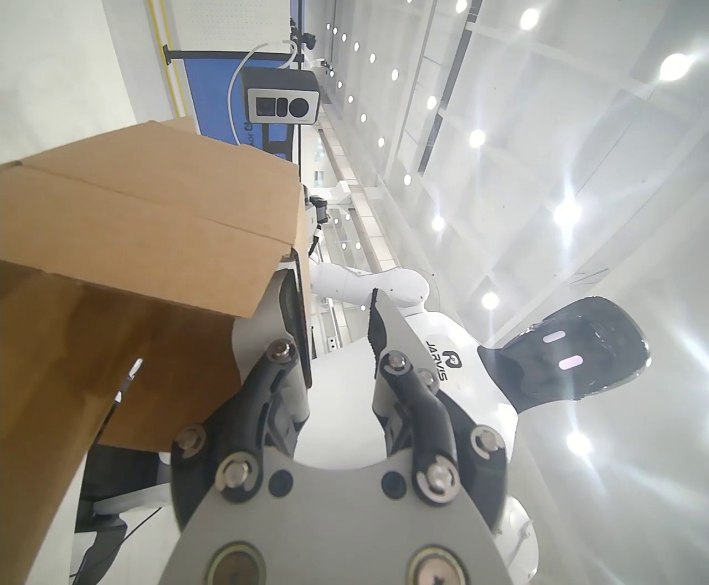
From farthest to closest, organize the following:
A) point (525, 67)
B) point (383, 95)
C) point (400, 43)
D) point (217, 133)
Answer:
point (383, 95), point (400, 43), point (525, 67), point (217, 133)

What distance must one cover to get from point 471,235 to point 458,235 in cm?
27.2

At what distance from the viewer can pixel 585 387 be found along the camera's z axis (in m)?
0.44

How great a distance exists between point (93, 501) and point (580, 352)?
111.2cm

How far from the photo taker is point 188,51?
6.806 ft

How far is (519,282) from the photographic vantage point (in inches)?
173.13

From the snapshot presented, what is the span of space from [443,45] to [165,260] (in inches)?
253.04

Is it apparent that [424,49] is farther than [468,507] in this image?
Yes

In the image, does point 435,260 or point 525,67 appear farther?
point 435,260

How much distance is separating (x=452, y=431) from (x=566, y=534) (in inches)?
220.90

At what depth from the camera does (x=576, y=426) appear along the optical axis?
130.08 inches

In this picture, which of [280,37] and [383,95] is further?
[383,95]

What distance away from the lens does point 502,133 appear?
4165mm

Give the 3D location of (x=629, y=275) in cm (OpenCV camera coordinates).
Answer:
(387.1, -29.8, 325.9)

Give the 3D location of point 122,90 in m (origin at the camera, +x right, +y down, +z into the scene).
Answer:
(-0.377, -0.360, 0.422)

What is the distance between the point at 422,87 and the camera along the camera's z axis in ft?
16.50

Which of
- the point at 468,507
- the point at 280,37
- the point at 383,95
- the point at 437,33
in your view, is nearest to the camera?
the point at 468,507

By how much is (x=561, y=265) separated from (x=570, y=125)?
1.94m

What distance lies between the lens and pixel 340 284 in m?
0.62

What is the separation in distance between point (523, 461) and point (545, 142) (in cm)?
484.2

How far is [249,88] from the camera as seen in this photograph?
20.8 cm

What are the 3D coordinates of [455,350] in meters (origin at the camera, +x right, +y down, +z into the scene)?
(0.200, 0.092, 0.454)

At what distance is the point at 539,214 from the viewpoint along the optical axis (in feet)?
13.14
